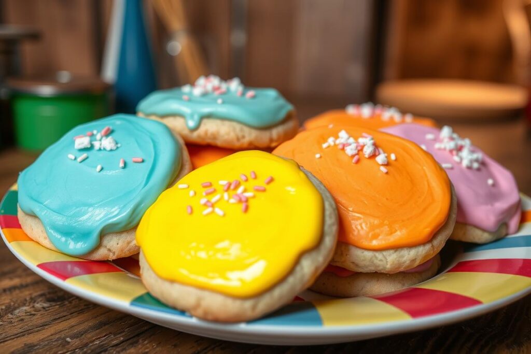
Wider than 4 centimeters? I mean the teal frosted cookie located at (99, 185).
Yes
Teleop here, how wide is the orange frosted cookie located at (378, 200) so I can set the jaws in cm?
7.5
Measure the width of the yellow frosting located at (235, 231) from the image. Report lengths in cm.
6.7
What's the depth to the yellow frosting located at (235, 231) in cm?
27.4
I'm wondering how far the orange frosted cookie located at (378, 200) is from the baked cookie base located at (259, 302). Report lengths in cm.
7.6
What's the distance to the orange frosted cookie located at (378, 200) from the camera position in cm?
30.9
